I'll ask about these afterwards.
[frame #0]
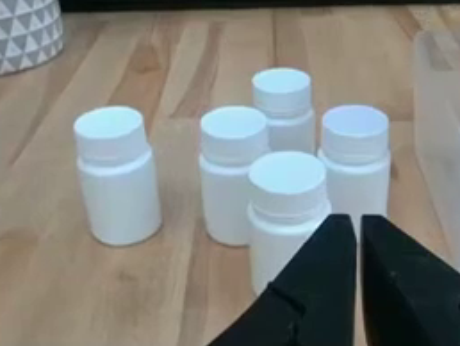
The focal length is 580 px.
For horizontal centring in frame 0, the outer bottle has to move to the right.
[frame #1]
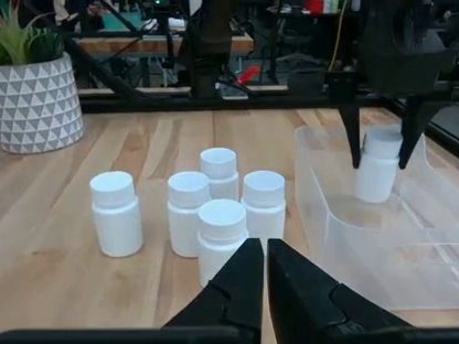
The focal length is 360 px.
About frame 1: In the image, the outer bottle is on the left.
